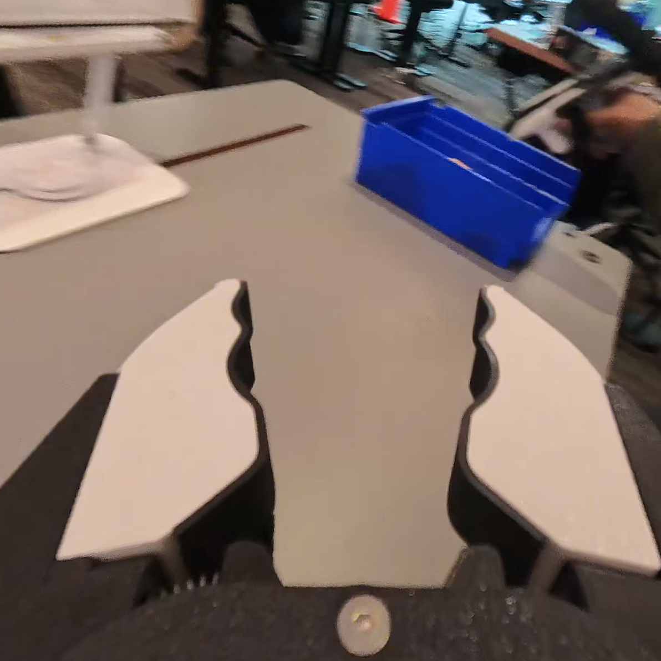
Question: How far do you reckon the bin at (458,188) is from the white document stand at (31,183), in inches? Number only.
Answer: 19.1

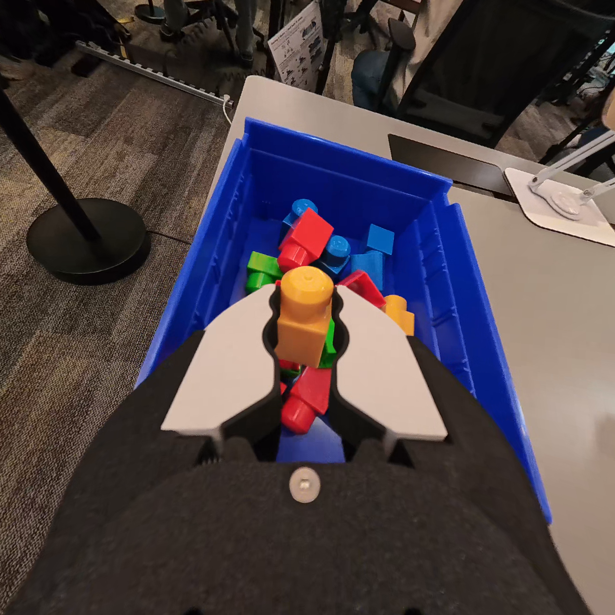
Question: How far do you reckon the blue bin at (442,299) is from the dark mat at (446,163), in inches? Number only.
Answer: 15.6

